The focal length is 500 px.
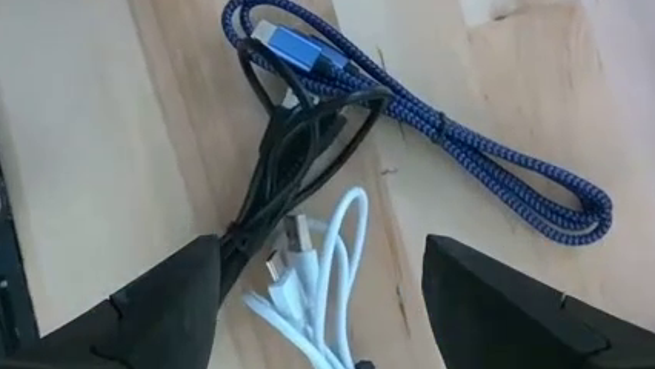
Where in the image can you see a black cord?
[289,179]

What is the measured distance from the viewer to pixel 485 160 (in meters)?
0.180

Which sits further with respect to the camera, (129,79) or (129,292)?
(129,79)

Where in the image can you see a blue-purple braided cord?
[425, 119]

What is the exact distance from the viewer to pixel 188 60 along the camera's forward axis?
0.183 metres

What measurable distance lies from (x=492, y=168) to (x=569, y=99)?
0.131 ft

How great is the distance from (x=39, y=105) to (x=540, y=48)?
0.616 ft

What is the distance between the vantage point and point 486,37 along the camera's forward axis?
7.41 inches

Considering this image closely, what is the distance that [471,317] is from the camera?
3.49 inches

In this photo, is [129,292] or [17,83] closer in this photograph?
[129,292]

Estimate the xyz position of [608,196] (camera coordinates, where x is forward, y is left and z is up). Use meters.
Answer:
(0.181, -0.096, -0.004)

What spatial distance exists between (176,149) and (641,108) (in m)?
0.169

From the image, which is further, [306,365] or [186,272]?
[306,365]

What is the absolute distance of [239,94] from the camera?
182 mm

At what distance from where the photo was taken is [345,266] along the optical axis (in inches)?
6.86

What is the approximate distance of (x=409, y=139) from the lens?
0.186 metres

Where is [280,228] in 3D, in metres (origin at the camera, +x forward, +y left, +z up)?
(0.172, 0.016, -0.015)

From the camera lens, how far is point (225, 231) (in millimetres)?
178

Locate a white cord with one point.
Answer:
(317,305)
